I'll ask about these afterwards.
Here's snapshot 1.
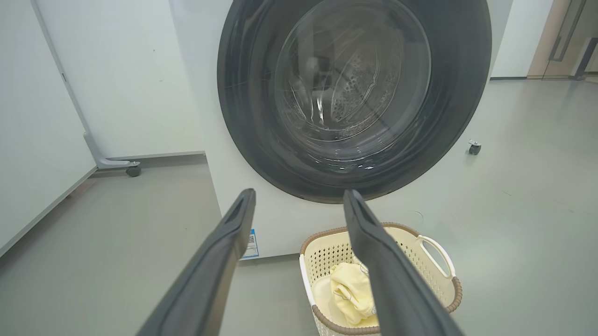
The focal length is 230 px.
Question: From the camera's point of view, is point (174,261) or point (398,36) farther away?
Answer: The more distant is point (174,261).

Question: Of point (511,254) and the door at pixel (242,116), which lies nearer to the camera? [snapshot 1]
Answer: The door at pixel (242,116) is nearer the lens.

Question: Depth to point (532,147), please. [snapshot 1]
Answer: It's about 1.203 metres away.

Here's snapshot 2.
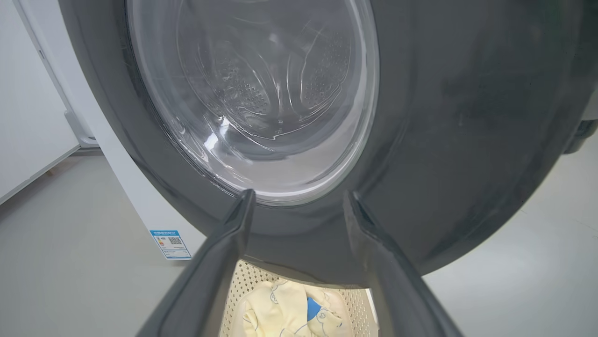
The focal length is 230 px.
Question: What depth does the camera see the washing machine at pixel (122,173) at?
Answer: About 0.407 metres from the camera.

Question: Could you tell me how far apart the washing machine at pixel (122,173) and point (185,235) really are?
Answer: Somewhere around 0.184 metres.

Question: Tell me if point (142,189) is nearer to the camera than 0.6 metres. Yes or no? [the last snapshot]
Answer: yes

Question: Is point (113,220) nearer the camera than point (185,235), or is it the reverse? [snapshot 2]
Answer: Point (185,235) is closer to the camera.

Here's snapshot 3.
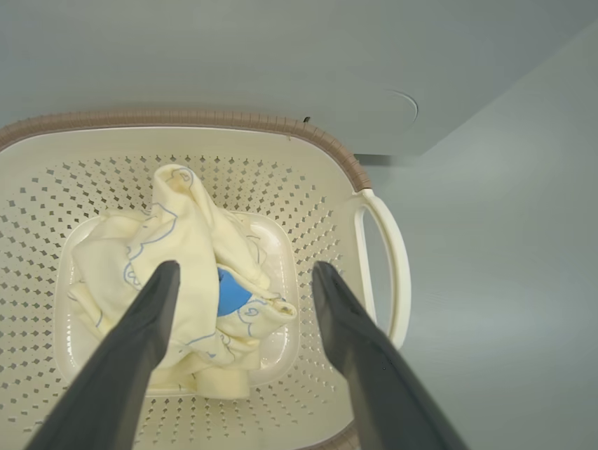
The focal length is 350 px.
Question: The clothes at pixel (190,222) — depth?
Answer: Its depth is about 0.232 metres.

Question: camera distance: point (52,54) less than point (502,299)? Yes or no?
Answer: yes

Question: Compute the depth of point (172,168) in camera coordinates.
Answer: Looks like 0.247 metres.

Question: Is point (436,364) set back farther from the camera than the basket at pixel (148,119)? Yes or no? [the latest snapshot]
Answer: yes

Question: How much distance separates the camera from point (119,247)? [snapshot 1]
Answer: It's 0.695 metres away.

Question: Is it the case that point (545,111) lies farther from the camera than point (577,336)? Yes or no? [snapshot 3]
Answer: yes

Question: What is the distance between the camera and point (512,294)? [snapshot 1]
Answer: About 0.524 metres from the camera.

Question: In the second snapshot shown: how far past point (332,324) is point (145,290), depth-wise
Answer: Point (145,290) is farther by 0.158 metres.

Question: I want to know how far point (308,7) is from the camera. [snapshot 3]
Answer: It's roughly 0.194 metres from the lens.

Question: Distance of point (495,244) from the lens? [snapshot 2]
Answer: I'd estimate 0.591 metres.

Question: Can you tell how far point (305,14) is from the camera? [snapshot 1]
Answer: Point (305,14) sits about 0.357 metres away.

